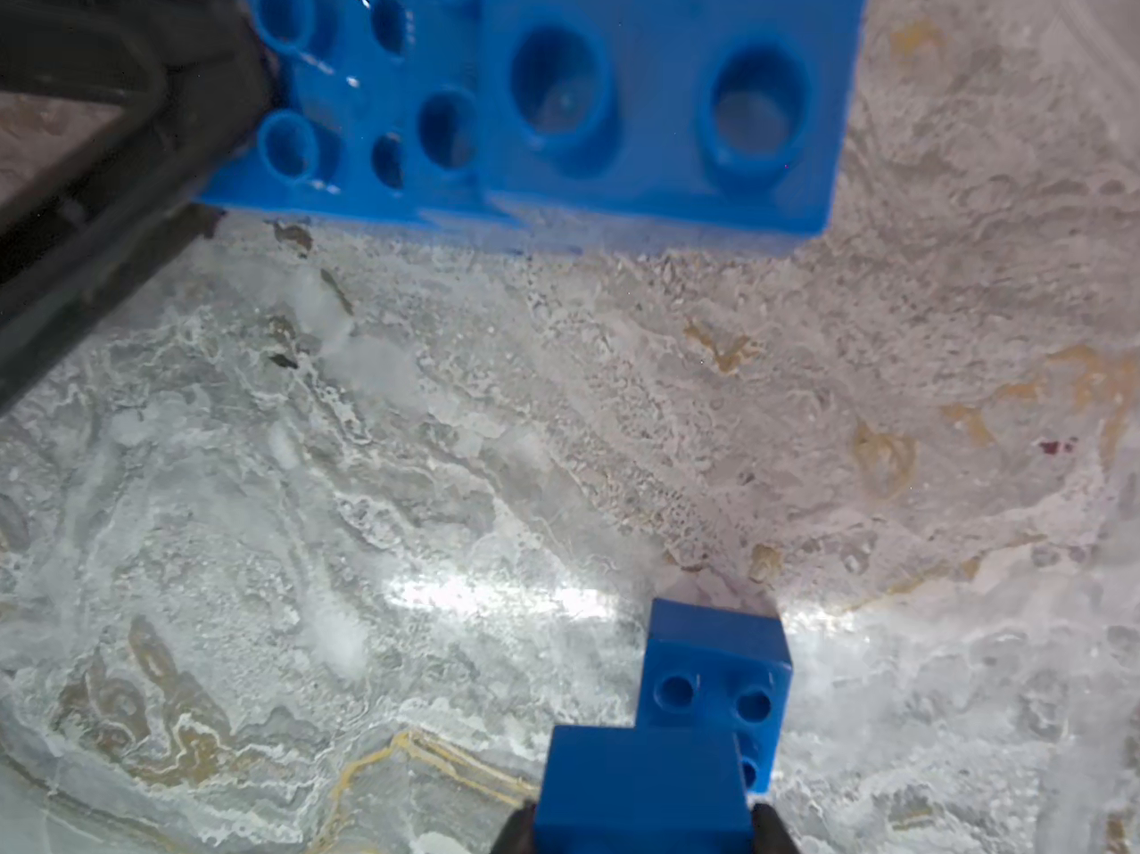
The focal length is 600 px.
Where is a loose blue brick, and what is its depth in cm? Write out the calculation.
Pixel: (712, 688)
Endpoints: (641, 684), (785, 708)
Size in the image = sqrt((785 - 641)**2 + (708 - 684)**2) = 146 px
Real size ~ 3.1 cm
Distance from the camera = focal length * real size / size in the image = 600 * 3.1 / 146 = 12.7 cm
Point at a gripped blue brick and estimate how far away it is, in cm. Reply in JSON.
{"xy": [644, 846], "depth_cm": 8.6}
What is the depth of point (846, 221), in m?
0.122
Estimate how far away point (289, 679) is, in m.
0.163
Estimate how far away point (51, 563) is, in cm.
16.1
